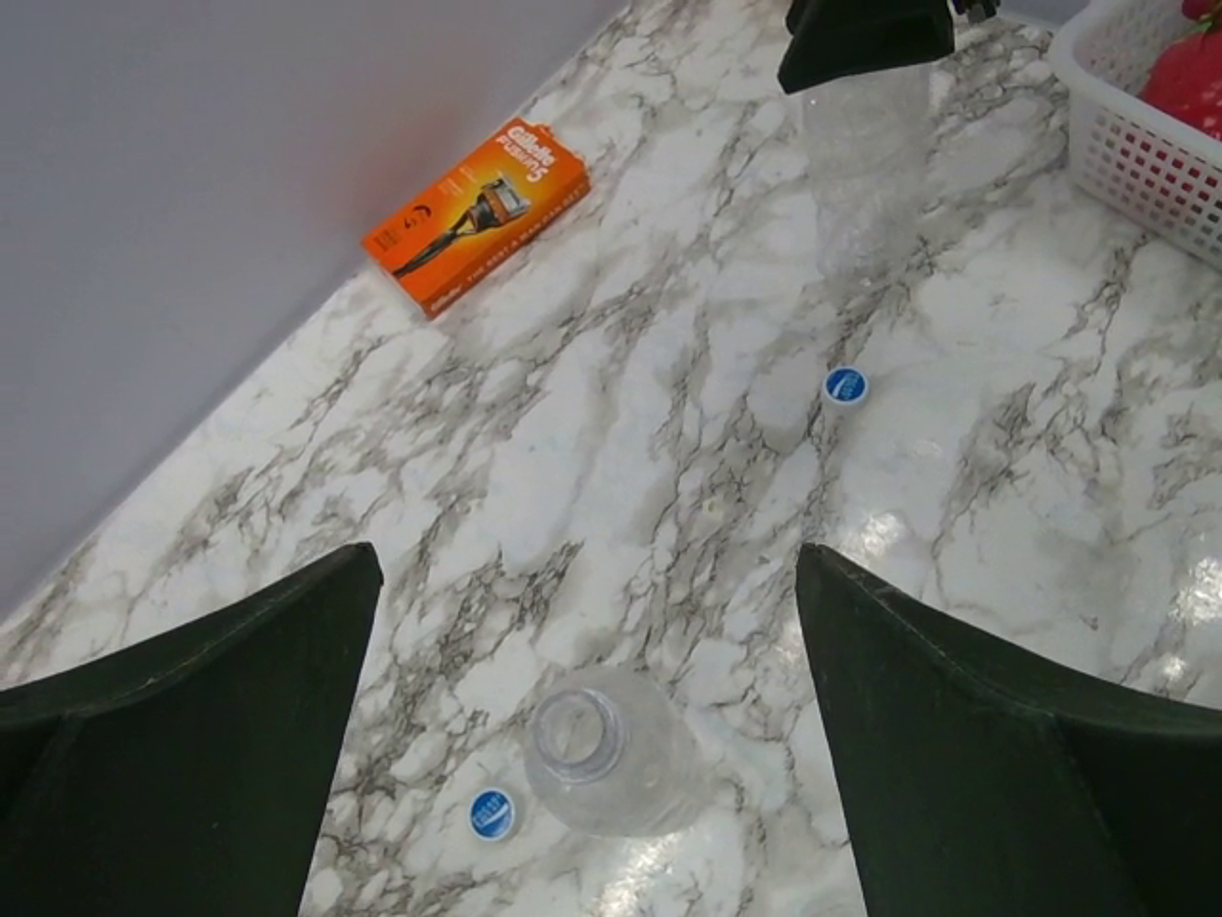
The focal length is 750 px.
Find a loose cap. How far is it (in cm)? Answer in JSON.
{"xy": [491, 812], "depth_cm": 42.3}
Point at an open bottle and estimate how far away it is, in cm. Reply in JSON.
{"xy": [589, 757], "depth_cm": 24.5}
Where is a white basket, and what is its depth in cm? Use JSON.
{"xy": [1146, 134], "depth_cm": 43.4}
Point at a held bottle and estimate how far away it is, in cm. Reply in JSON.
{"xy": [869, 174], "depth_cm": 43.4}
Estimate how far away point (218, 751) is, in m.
0.09
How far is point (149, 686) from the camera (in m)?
0.08
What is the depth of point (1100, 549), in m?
0.43
